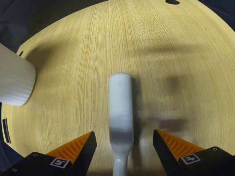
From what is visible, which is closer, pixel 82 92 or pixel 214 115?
pixel 214 115

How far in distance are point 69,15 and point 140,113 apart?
67.6 cm

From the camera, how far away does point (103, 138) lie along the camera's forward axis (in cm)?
22.6

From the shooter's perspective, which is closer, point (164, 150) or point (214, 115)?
point (164, 150)

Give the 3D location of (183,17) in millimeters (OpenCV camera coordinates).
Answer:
(218, -266, 263)

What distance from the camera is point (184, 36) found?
24.3 cm

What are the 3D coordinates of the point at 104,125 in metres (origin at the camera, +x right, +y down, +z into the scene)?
(-0.028, 0.092, 0.233)

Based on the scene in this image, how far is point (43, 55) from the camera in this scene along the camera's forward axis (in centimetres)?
39.8

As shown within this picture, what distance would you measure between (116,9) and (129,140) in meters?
0.50

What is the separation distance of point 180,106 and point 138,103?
0.287 ft

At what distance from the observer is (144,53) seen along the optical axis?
0.851 feet

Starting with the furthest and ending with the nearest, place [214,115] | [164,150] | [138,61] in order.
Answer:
[138,61]
[214,115]
[164,150]

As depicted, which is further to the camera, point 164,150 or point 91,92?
point 91,92

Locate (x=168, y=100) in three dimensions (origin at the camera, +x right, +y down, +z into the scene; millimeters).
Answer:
(102, 29, 211)

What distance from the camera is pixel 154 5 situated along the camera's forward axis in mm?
317

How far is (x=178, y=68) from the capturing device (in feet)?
0.74

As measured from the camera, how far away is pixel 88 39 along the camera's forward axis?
335 millimetres

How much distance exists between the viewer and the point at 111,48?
0.963 feet

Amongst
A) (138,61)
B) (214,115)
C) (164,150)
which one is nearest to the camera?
(164,150)

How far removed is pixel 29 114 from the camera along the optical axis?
0.32 metres

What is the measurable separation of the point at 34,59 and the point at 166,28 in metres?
0.56

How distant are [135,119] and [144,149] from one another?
0.245 feet

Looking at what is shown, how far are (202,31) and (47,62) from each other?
1.782ft
